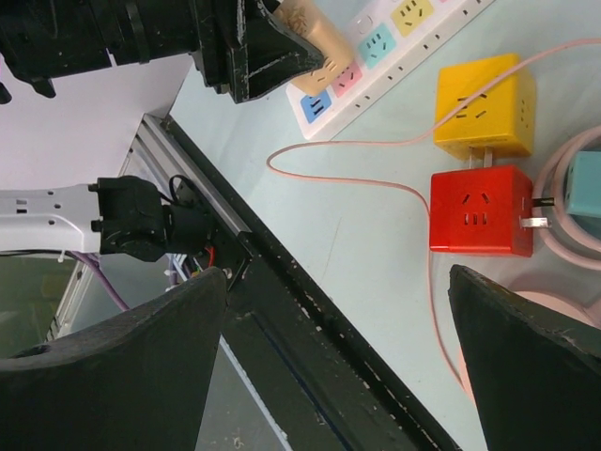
1. Which of the white power strip at (x=397, y=32) or the yellow cube at (x=491, y=126) does not have the other one to its right, from the camera's view?
Options: the white power strip | the yellow cube
the yellow cube
2. If a robot misplaced the yellow cube at (x=491, y=126) onto the white power strip at (x=397, y=32)'s location, which direction in the image fixes it, left or right?
Options: left | right
right
3. If a loop walks image rows from top to bottom, which of the yellow cube at (x=491, y=126) or the white power strip at (x=397, y=32) does it hit last?
Options: the white power strip | the yellow cube
the yellow cube
